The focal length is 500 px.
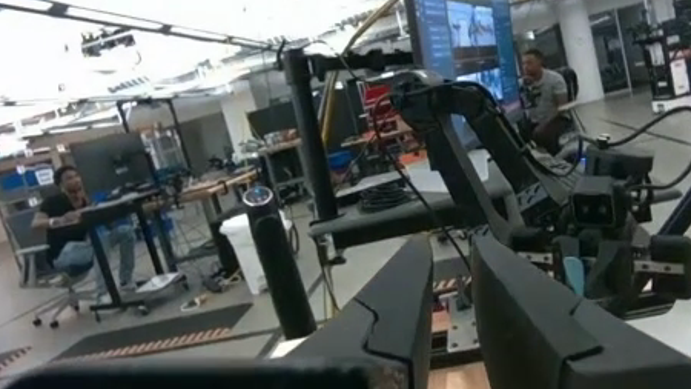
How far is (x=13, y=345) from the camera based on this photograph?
14.786 ft

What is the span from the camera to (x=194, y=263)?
5.082 m

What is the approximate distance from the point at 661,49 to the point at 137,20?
520.4 centimetres

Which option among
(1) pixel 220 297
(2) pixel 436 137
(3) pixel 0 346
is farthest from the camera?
(3) pixel 0 346

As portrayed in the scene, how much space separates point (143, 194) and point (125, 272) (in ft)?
2.808

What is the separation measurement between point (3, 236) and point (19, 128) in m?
1.146

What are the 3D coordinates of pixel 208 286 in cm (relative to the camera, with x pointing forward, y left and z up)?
(454.8, 117.3, -79.5)

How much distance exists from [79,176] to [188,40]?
202.0 cm

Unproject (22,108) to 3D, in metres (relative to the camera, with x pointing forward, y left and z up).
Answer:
(5.475, 3.288, 0.895)

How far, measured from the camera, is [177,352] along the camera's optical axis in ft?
11.093

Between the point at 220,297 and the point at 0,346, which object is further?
the point at 0,346

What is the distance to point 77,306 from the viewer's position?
4.908m

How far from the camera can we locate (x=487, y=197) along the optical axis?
656 mm

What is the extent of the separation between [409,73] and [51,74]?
18.977 feet

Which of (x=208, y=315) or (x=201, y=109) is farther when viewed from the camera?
(x=201, y=109)

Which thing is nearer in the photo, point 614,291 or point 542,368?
point 542,368

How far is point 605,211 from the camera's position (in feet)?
1.609

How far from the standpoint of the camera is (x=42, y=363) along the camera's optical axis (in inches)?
152.63

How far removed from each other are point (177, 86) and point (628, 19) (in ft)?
16.231

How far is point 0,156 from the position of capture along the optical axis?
5.544 m

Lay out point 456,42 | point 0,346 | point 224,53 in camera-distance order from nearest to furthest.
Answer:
1. point 456,42
2. point 0,346
3. point 224,53

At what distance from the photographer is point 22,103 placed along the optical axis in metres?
5.455

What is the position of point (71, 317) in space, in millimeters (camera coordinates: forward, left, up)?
(4852, 2441, -1098)
